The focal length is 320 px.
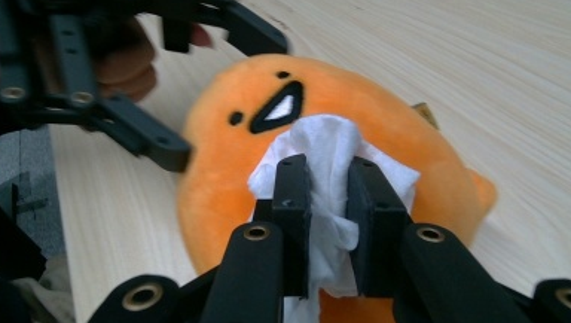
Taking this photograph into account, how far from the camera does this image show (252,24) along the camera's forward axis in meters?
0.170

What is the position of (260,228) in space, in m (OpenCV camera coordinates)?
(-0.005, 0.014, 0.069)

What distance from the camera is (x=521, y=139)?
0.217 meters

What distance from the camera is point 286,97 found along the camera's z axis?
138 mm

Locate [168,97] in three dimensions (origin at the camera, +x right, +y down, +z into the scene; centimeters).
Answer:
(-11.4, -6.2, 31.6)

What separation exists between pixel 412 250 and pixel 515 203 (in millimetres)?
172

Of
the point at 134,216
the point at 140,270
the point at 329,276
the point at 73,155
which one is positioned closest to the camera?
the point at 329,276

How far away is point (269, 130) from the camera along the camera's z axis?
0.430ft

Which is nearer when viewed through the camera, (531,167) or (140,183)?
(531,167)

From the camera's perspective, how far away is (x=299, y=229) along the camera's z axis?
7.0 centimetres

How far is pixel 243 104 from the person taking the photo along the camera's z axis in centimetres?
14.0

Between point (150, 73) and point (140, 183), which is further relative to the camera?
point (140, 183)

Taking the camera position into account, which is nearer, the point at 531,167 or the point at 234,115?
the point at 234,115

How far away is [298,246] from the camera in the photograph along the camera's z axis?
7.1 centimetres

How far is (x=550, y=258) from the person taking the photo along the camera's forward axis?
0.168 meters

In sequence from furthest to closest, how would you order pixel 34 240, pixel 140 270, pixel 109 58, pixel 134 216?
pixel 34 240 → pixel 134 216 → pixel 140 270 → pixel 109 58

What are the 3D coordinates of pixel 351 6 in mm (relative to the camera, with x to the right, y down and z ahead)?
(76, -178, 366)

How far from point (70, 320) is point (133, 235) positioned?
0.134 meters

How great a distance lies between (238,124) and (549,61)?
27.3cm

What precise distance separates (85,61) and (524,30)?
0.348 metres

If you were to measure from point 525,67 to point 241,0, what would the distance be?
1.092 feet

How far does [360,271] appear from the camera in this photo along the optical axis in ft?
0.246

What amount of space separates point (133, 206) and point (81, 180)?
6.3 centimetres
